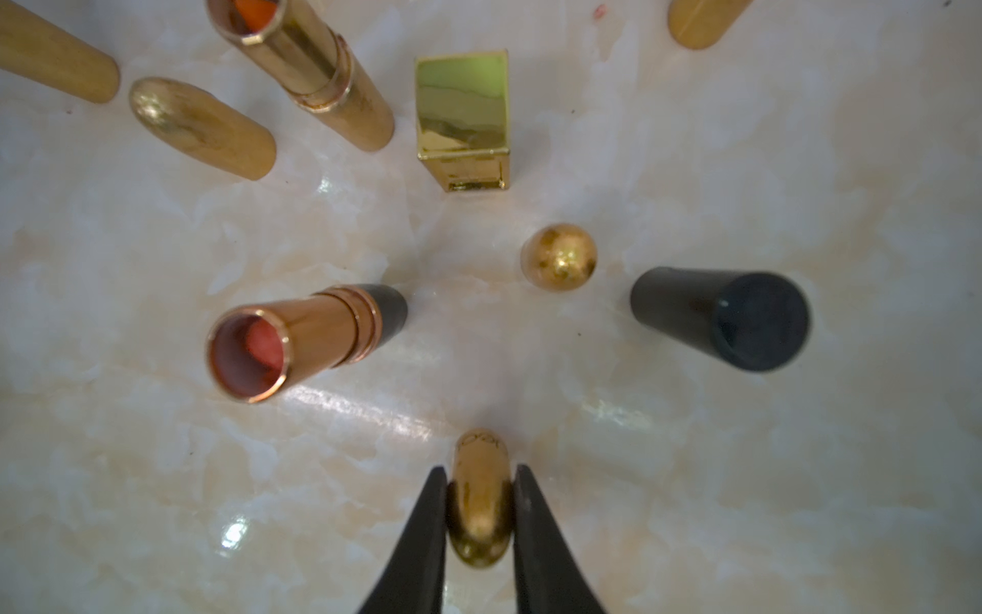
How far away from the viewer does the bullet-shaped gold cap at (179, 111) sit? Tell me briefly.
About 9.3cm.

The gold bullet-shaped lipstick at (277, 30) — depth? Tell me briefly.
Somewhere near 6.6cm.

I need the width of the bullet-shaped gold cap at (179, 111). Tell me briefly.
Around 1.8cm across.

